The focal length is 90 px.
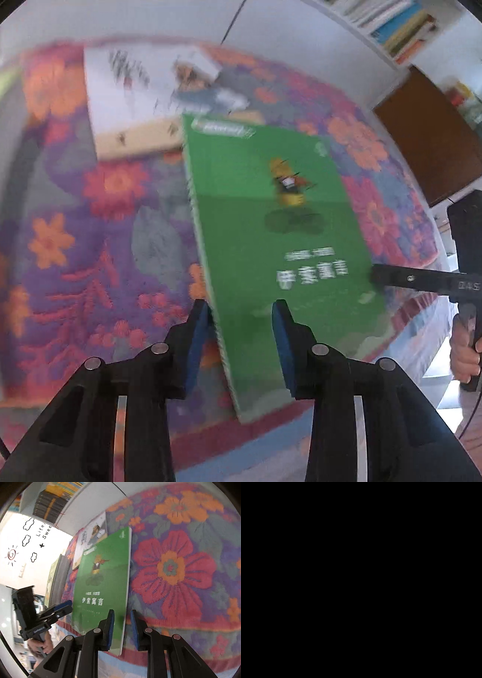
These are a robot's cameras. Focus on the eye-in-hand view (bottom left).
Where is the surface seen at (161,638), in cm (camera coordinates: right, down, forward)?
(3.7, 4.5, 7.1)

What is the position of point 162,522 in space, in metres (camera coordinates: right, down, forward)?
(0.074, -0.119, 0.123)

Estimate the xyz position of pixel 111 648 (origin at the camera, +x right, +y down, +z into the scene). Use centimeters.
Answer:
(-1.6, 9.5, 12.5)

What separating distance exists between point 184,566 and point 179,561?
0.42 inches

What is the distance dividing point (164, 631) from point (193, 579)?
0.071m

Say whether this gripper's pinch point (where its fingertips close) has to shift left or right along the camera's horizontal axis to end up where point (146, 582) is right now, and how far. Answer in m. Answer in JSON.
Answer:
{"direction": "right", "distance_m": 0.032}

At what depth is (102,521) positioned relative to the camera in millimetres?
252

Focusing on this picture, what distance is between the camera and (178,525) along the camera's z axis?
0.103 m

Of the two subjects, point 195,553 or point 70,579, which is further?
point 70,579

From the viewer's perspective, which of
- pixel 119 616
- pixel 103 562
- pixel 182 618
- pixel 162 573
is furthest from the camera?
pixel 103 562

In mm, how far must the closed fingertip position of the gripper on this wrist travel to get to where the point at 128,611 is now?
11

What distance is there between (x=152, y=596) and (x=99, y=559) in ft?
0.460

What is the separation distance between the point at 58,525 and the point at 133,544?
64.3 centimetres

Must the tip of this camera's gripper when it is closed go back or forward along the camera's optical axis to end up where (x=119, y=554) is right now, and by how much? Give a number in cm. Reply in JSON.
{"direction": "forward", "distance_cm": 3.0}

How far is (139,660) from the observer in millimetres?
100

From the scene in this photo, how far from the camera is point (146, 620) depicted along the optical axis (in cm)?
11.1

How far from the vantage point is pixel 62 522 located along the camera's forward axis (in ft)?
1.314

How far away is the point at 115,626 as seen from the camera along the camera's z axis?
13.2 cm

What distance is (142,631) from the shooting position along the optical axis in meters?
0.078

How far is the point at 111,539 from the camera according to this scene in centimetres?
18.4

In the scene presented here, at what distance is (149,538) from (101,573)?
0.111 meters

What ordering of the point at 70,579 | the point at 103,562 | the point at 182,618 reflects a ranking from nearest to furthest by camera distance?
the point at 182,618
the point at 103,562
the point at 70,579

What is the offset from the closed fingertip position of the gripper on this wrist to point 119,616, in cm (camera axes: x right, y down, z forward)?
(-0.4, 0.5, 0.3)

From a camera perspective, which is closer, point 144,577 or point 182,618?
point 182,618

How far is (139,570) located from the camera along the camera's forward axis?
13.4cm

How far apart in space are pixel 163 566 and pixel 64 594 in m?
0.315

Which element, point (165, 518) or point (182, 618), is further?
point (165, 518)
